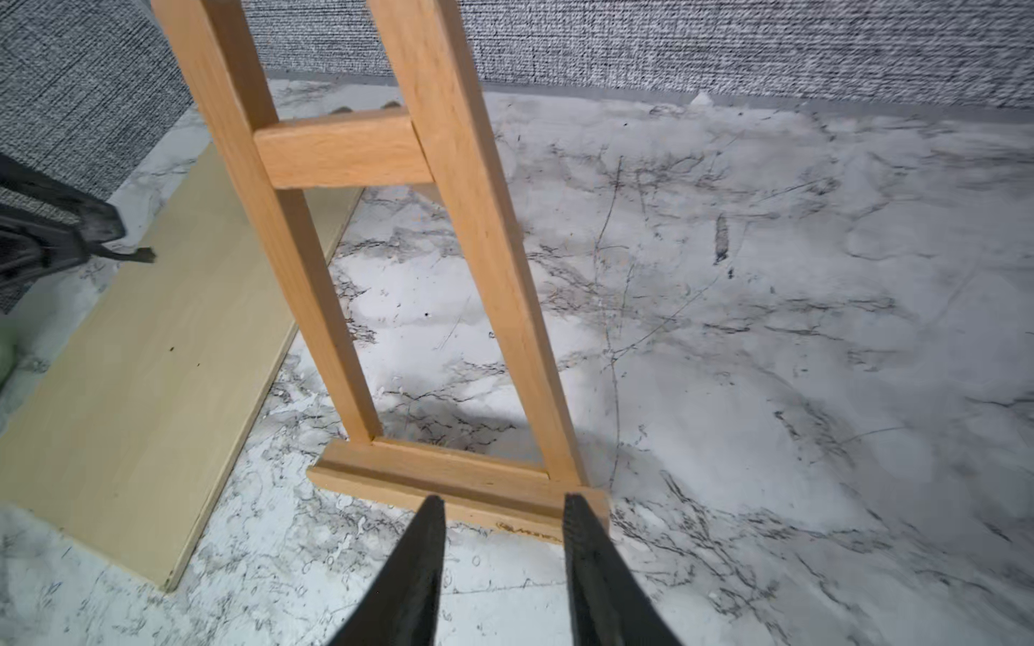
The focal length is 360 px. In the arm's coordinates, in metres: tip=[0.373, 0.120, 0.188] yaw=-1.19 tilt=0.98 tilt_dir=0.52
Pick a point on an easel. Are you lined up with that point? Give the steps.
Easel: pixel (425, 142)
Where the gripper would land if lowered straight down: (546, 523)
Error right in the image ≈ -0.018 m
Error up in the image ≈ 0.093 m
Image right, in the arm's axes = (cos(yaw), sin(yaw)) = (cos(-1.19), sin(-1.19)) = (0.372, -0.928)
Image up, in the arm's axes = (-sin(yaw), cos(yaw)) = (0.928, 0.372)
Move = error right × image right + error up × image up = -0.018 × (0.372, -0.928) + 0.093 × (0.928, 0.372) = (0.080, 0.051) m
Goal = tip + move = (0.373, 0.120) + (0.080, 0.051) = (0.453, 0.171) m
Distance to move = √(0.080² + 0.051²) = 0.095 m
Lined up (within 0.02 m)? 0.095 ≥ 0.02, so no
